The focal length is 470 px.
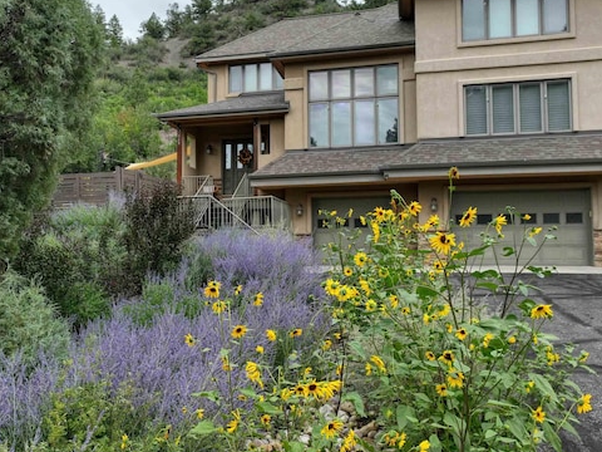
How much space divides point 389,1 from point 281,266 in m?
27.3

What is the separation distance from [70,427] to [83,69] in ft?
13.9

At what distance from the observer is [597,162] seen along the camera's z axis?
34.3 feet

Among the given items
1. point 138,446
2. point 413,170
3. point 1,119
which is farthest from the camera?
point 413,170

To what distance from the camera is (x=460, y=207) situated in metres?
12.3

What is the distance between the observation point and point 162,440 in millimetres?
1846

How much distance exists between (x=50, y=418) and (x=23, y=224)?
3.08 metres

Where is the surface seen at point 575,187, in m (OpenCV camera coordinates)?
(6.40, -0.90, 11.61)

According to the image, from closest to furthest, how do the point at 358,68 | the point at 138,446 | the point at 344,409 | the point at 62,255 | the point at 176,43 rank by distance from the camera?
the point at 138,446, the point at 344,409, the point at 62,255, the point at 358,68, the point at 176,43

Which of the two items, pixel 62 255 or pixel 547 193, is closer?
pixel 62 255

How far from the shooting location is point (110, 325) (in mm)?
3388

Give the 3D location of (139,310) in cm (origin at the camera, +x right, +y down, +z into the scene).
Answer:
(-142, 75, 410)

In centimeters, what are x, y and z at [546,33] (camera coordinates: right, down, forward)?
(586, -463, 1182)

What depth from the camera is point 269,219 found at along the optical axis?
42.8 feet

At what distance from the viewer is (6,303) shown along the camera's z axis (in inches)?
144

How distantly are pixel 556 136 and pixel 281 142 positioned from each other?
7.14m

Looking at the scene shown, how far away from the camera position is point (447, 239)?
1698mm

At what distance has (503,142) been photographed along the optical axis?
11.7 meters

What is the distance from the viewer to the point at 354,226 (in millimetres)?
12557

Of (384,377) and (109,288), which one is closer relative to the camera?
(384,377)

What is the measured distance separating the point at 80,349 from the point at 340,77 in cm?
1171

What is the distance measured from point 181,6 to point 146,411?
56505 millimetres
